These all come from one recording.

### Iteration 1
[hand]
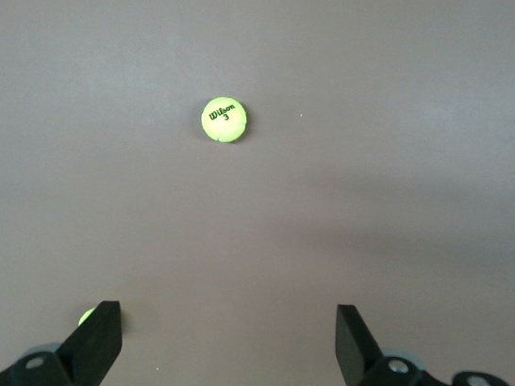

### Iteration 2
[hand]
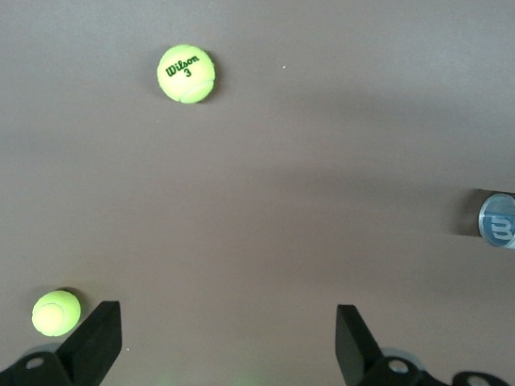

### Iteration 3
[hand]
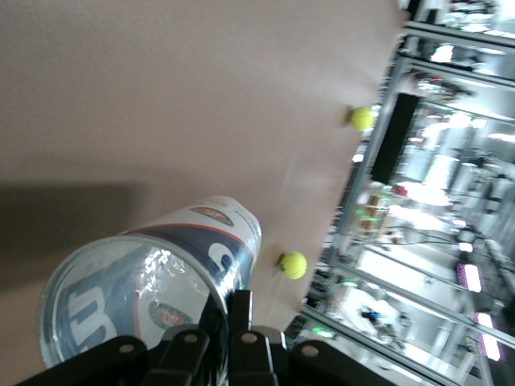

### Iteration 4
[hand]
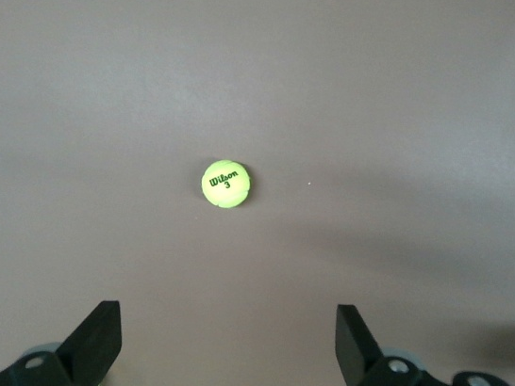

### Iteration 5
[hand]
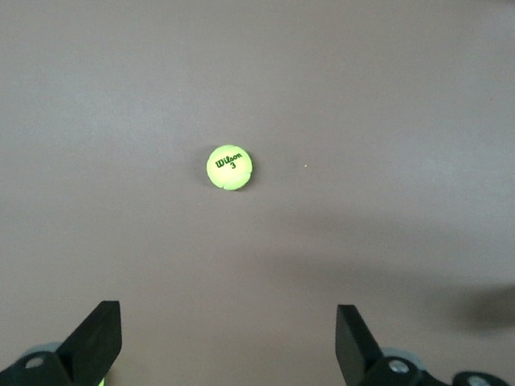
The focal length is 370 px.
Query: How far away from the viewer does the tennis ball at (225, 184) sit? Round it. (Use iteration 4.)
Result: It's roughly 20 inches from the lens.
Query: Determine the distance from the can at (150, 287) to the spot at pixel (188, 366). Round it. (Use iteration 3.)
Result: 4 inches or so.
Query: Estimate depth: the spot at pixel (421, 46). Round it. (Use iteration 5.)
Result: Maybe 23 inches.
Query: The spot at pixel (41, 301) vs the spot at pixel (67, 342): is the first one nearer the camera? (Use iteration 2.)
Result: Nope.
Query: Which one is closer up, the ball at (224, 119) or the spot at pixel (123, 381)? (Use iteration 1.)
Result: That would be the ball at (224, 119).
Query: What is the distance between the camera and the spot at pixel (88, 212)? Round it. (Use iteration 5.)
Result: The depth is 23 inches.
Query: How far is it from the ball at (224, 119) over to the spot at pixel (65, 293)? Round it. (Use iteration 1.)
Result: Roughly 17 inches.
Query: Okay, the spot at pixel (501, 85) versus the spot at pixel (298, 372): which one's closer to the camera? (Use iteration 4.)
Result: the spot at pixel (501, 85)
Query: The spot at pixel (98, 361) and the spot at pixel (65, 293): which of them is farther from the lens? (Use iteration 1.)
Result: The spot at pixel (65, 293) lies farther out.
